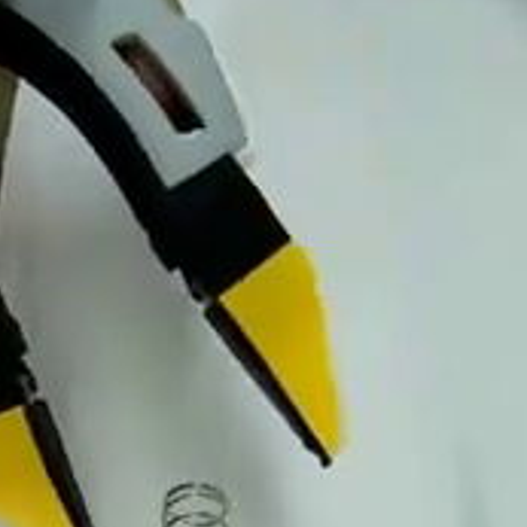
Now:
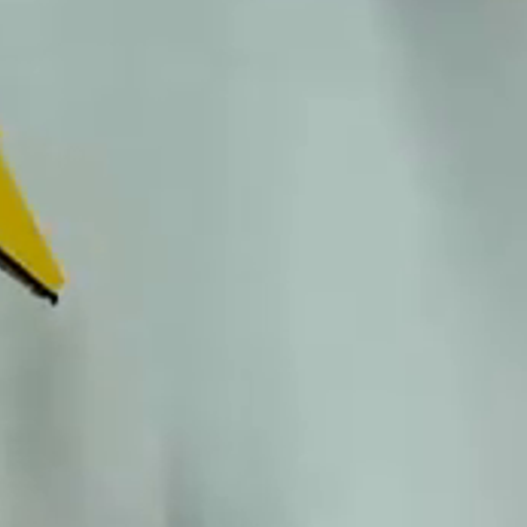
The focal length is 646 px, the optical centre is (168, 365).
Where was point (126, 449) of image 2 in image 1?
[417, 463]
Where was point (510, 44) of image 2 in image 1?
out of view
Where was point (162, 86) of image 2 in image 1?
[371, 123]
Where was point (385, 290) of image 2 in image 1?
out of view
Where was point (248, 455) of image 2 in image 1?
[524, 458]
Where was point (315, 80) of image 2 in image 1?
[499, 117]
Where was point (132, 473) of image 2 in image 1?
[426, 486]
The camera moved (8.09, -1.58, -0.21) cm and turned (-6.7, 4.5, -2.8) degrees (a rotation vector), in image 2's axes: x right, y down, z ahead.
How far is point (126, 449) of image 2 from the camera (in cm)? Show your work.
Same point in image 1: (417, 463)
Lens distortion: too large to triangulate
Estimated depth ≈ 21.6 cm
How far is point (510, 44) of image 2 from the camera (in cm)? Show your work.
Same point in image 1: out of view, so can't triangulate
Estimated depth ≈ 28.0 cm
